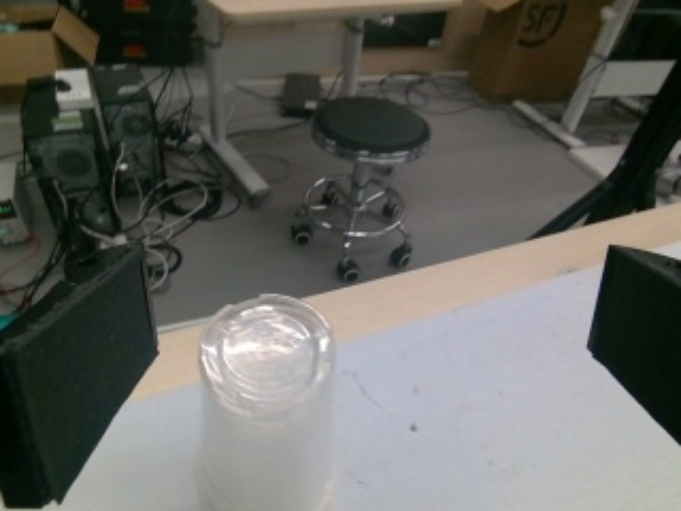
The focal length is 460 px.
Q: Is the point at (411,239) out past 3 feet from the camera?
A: Yes.
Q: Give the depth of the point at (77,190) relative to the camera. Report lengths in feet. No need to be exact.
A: About 4 feet.
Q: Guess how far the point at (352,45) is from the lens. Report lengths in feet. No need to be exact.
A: About 6 feet.
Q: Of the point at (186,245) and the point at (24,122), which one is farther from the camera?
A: The point at (186,245).
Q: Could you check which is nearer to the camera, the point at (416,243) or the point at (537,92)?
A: The point at (416,243).
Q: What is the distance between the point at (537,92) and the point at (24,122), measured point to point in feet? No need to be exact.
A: About 8 feet.
